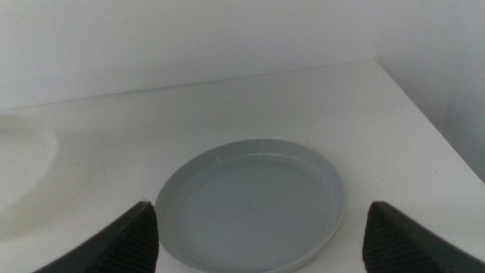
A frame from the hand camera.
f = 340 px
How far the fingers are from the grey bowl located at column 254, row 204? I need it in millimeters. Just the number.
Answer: 226
